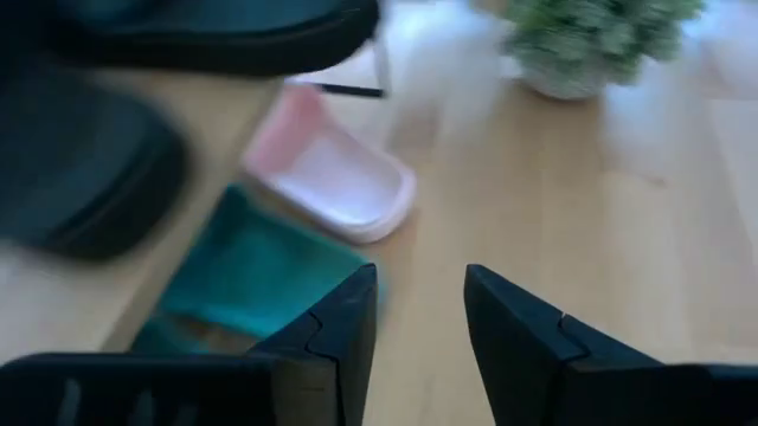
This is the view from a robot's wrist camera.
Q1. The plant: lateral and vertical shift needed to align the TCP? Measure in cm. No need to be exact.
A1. right 13 cm; up 9 cm

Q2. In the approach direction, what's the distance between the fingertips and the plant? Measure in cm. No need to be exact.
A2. 21 cm

